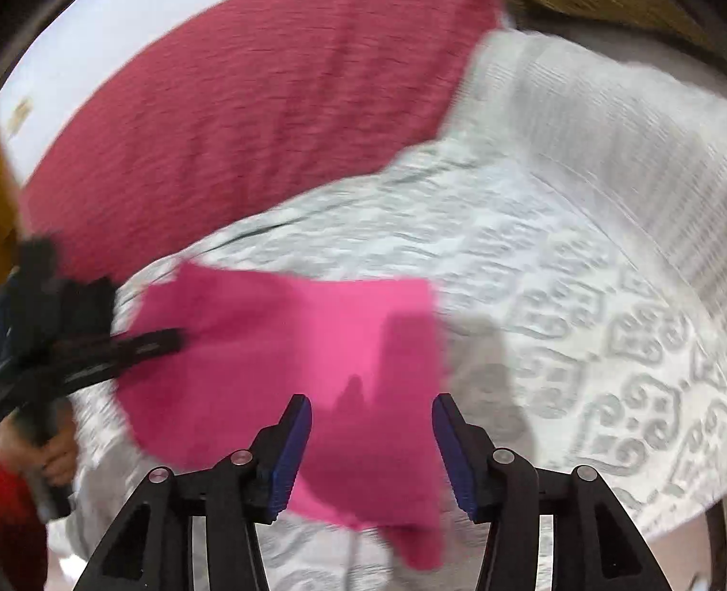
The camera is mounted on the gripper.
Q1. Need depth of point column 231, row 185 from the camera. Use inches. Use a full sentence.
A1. The depth of point column 231, row 185 is 18.7 inches.

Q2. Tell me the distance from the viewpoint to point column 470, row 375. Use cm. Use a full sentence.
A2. Relative to the camera, point column 470, row 375 sits at a depth of 20.0 centimeters.

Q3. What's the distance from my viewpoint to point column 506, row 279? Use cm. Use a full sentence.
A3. Point column 506, row 279 has a depth from the camera of 26.2 centimeters.

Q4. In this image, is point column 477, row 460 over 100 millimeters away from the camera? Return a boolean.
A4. False

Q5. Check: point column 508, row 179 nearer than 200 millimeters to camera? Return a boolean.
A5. False

